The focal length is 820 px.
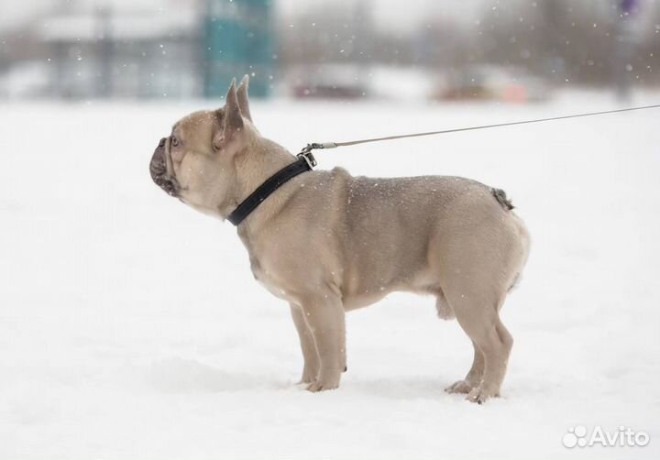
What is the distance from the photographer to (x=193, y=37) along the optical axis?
34.5 metres

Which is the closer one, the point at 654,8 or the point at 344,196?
the point at 344,196

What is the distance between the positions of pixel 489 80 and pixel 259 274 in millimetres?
27879

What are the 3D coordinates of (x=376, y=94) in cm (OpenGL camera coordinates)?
(184, 538, -3247)

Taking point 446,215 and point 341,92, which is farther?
point 341,92

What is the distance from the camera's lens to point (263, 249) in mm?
4574

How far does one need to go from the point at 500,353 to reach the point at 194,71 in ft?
97.5

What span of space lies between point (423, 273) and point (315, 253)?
2.05ft

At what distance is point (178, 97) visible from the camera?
31750 mm

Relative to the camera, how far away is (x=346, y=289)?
4.73 meters

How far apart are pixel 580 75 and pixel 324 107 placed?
9260 mm

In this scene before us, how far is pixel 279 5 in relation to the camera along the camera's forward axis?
35719 mm

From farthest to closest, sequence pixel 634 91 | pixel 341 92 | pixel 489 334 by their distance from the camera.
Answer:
pixel 341 92
pixel 634 91
pixel 489 334

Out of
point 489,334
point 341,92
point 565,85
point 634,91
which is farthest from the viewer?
point 341,92

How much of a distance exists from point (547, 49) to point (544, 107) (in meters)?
9.14

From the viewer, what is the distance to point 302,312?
4.98 meters

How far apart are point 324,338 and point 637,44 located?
2606 centimetres

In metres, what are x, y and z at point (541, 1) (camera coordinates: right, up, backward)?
(9.13, 9.88, -35.28)

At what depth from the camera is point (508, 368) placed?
5.29m

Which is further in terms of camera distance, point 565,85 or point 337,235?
point 565,85

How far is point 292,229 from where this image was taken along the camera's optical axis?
4582 millimetres

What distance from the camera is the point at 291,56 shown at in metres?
37.4

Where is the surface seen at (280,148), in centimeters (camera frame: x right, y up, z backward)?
(-29, 48, -487)
